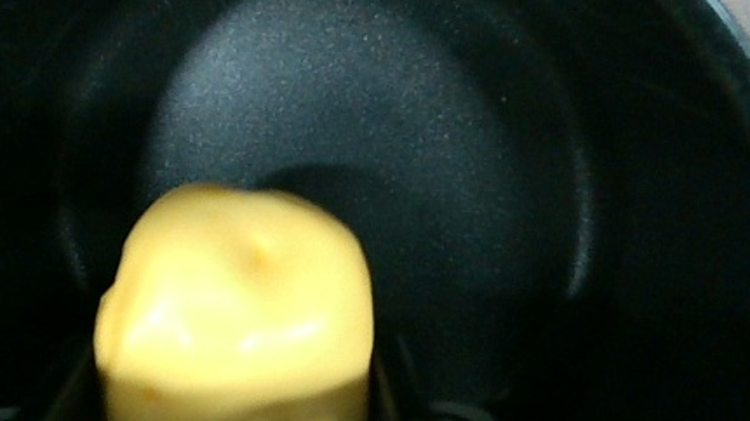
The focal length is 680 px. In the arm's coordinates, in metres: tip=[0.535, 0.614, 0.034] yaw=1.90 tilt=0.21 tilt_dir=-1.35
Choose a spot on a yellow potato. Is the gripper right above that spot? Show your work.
Yellow potato: at (235, 343)
Where the gripper would land: (234, 362)
Offset right in the picture ~ 0.009 m
Offset up in the picture ~ 0.020 m
Picture right, in the arm's axes = (cos(yaw), sin(yaw)) = (cos(1.90), sin(1.90)) = (-0.323, 0.946)
Picture up, in the arm's axes = (-sin(yaw), cos(yaw)) = (-0.946, -0.323)
Move = offset right * picture right + offset up * picture up = 0.009 * (-0.323, 0.946) + 0.020 * (-0.946, -0.323) = (-0.022, 0.002) m
New position = tip + move = (0.535, 0.614) + (-0.022, 0.002) = (0.513, 0.616) m
Distance to move = sqrt((-0.022)**2 + 0.002**2) = 0.022 m
Lined up (within 0.02 m)? 0.022 >= 0.02, so no
